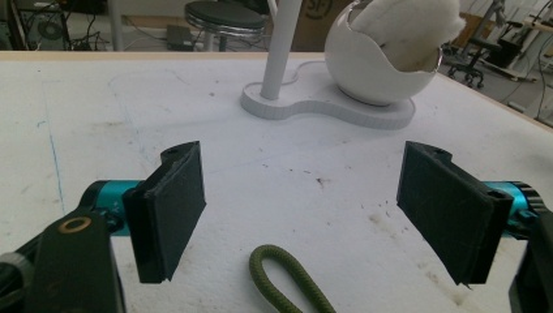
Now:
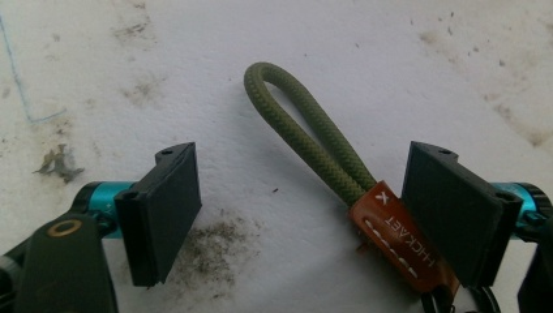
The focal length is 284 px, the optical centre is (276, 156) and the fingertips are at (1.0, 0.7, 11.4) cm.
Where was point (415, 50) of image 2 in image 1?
[367, 228]
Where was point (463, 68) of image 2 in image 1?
[401, 243]
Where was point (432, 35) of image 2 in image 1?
[377, 217]
